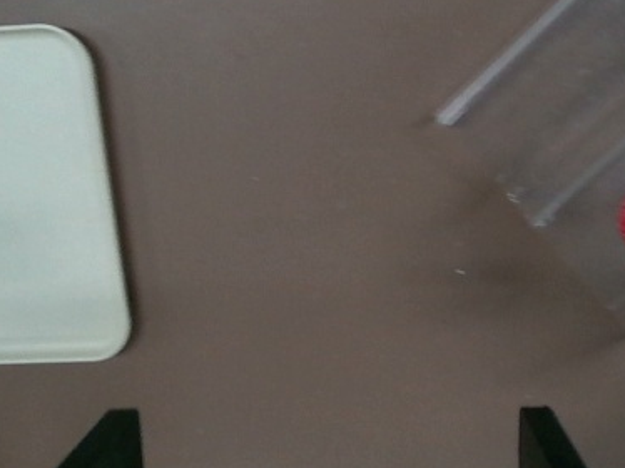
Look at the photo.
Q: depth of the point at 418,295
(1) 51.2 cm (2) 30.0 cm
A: (1) 51.2 cm
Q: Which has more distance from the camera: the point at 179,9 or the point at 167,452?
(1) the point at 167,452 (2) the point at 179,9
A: (1) the point at 167,452
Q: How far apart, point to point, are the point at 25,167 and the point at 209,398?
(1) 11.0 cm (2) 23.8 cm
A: (2) 23.8 cm
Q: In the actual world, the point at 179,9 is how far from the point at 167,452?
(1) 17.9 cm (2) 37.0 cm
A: (2) 37.0 cm
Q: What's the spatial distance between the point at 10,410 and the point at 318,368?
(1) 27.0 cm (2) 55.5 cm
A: (1) 27.0 cm
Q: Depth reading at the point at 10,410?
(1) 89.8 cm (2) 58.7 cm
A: (2) 58.7 cm
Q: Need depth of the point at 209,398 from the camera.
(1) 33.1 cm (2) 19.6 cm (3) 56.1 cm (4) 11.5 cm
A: (3) 56.1 cm
